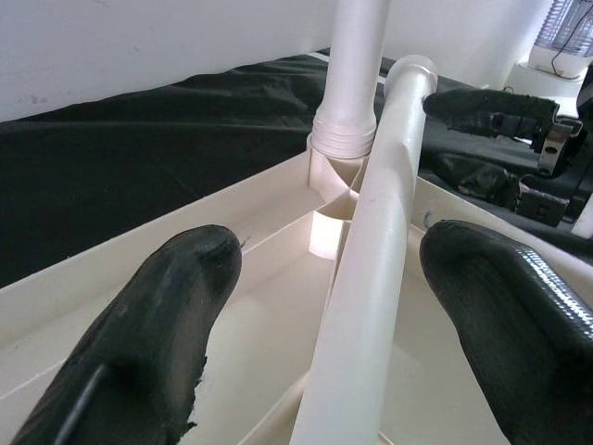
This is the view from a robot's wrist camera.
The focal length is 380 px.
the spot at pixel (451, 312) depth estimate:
86 mm
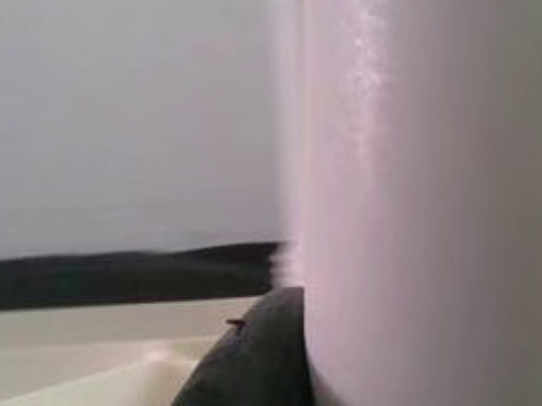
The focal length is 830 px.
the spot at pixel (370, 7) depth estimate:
62 mm
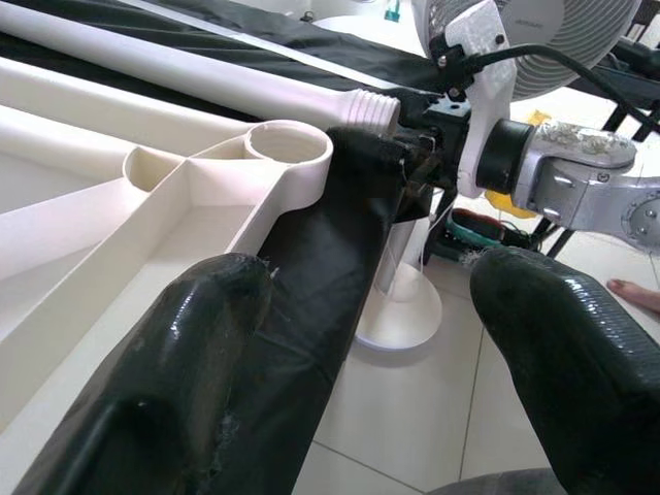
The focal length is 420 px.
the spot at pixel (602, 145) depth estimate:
258 mm
